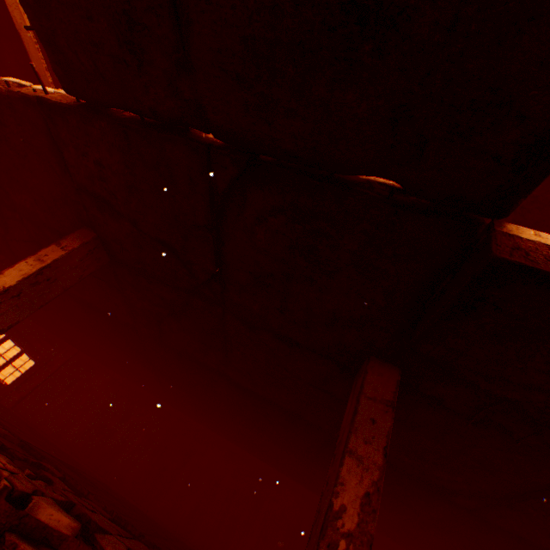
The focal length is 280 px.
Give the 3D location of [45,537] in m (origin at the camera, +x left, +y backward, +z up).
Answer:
(2.04, -2.45, -2.33)

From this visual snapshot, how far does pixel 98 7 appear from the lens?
2039 mm

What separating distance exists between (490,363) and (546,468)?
2332mm

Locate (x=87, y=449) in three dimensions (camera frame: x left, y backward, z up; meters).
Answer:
(6.08, -8.91, -5.66)

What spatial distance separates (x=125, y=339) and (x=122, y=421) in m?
4.07

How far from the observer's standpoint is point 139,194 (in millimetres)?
3482

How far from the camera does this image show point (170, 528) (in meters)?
7.74

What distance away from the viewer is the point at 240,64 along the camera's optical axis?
1887mm

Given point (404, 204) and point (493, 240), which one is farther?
point (404, 204)

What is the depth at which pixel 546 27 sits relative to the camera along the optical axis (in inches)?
45.9

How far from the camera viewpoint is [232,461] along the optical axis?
9.01 metres

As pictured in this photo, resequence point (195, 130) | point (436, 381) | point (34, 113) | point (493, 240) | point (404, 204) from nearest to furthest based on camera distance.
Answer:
point (493, 240) → point (404, 204) → point (195, 130) → point (436, 381) → point (34, 113)

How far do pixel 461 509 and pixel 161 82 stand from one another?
761 centimetres

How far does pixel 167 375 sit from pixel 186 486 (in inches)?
143

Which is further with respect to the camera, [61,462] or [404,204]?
[61,462]

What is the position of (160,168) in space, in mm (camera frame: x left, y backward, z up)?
(1287, -3086, 1191)

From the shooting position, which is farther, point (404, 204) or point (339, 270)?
point (339, 270)

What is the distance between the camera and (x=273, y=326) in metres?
4.09

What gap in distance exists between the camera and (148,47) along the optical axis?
7.11ft

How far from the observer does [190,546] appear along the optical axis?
7.45 m

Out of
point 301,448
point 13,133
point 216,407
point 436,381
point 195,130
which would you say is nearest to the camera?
point 195,130

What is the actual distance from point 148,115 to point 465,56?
2.66 m

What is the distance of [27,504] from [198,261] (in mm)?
2866
